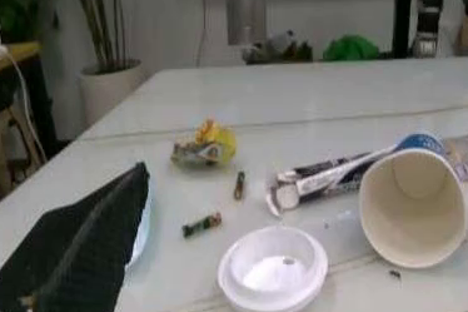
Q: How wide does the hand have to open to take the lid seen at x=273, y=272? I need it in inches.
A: To grasp the lid seen at x=273, y=272, the gripper must open about 3 inches.
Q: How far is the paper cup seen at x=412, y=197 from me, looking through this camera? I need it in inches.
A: The range from the camera to the paper cup seen at x=412, y=197 is 14 inches.
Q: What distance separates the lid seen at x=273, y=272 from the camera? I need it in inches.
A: The depth of the lid seen at x=273, y=272 is 14 inches.
